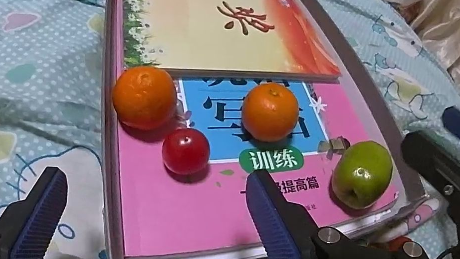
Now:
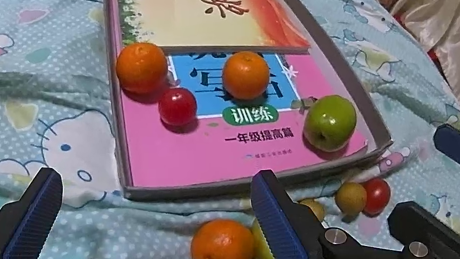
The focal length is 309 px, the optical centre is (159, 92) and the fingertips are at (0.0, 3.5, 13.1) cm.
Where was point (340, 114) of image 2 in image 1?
[376, 167]
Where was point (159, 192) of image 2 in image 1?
out of view
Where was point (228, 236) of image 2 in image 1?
out of view
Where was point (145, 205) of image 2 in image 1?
out of view
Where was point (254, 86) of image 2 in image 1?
[279, 128]
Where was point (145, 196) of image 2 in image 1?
out of view
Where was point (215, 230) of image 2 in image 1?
out of view
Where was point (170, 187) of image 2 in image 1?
[170, 256]
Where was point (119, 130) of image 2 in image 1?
[112, 177]
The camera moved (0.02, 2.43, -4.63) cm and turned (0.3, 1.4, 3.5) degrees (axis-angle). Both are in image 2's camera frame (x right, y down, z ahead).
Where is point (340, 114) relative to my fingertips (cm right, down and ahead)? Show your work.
Match in image 1: (376, 167)
Lens distortion: too large to triangulate
Estimated depth ≈ 21.0 cm
Right of the camera ≈ 14.0 cm
Down from the camera ≈ 1.7 cm
Offset = (right, down, depth) - fingertips = (14.0, 1.7, 21.0) - (0.0, 3.5, 13.1) = (14.0, -1.8, 7.9) cm
Is that point where the fingertips would close? no
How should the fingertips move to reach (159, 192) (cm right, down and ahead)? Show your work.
Match in image 1: out of view, so can't triangulate
Estimated depth ≈ 16.7 cm
Right of the camera ≈ 0.0 cm
Down from the camera ≈ 5.6 cm
Offset = (right, down, depth) - fingertips = (0.0, 5.6, 16.7) - (0.0, 3.5, 13.1) = (0.0, 2.1, 3.6) cm
Is that point where the fingertips would close? no
